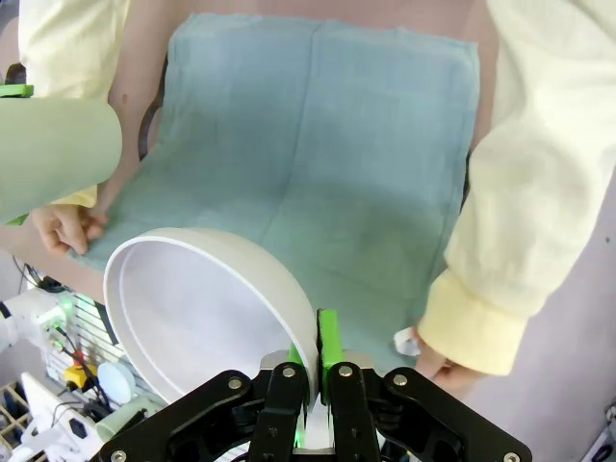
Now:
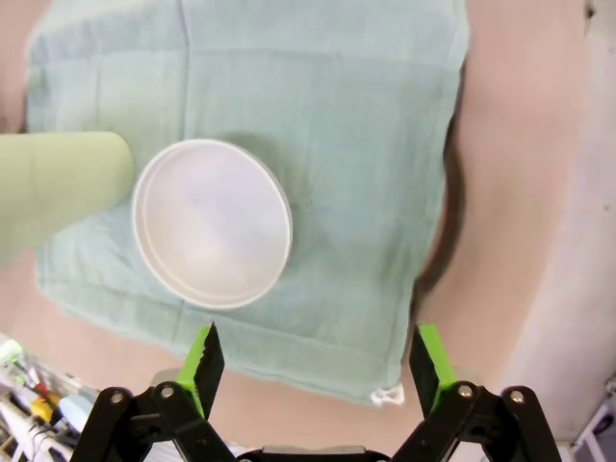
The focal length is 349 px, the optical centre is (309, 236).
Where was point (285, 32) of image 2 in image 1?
[369, 72]
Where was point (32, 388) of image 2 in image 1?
[70, 353]
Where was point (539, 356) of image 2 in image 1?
[540, 382]
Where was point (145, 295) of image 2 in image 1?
[244, 239]
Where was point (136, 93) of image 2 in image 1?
[262, 97]
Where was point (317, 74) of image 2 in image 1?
[386, 100]
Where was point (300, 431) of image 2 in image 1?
hidden
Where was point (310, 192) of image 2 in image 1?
[376, 171]
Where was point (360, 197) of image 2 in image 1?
[406, 176]
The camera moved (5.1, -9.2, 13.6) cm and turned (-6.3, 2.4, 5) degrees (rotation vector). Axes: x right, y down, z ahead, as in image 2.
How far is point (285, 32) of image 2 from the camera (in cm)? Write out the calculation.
Same point in image 1: (369, 72)
Lens distortion: too large to triangulate
Depth ≈ 20.6 cm
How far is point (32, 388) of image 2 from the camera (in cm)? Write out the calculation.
Same point in image 1: (70, 353)
Lens distortion: too large to triangulate
Depth ≈ 62.1 cm
